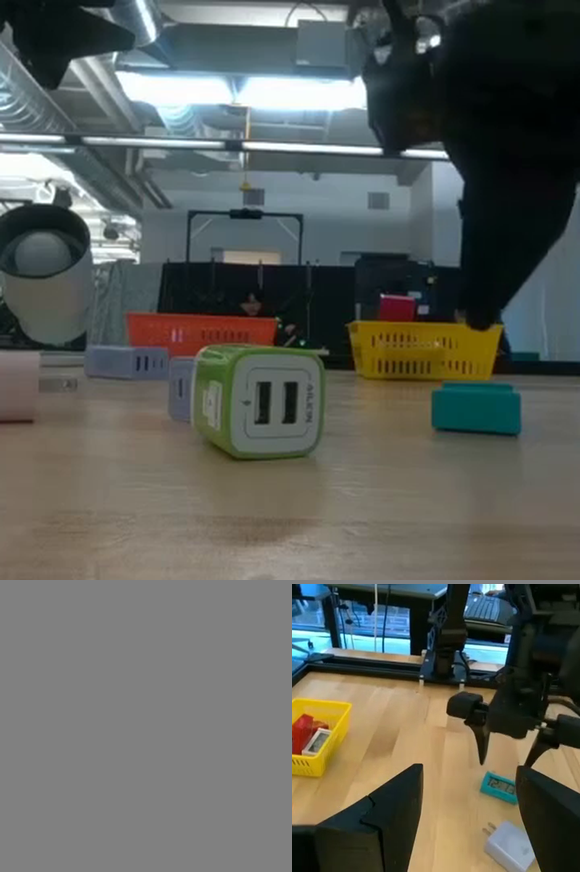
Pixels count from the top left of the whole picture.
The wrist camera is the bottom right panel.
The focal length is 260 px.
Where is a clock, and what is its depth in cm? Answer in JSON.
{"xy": [498, 786], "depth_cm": 41.5}
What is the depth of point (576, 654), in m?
0.238
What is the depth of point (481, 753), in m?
0.400
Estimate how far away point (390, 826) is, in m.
0.063
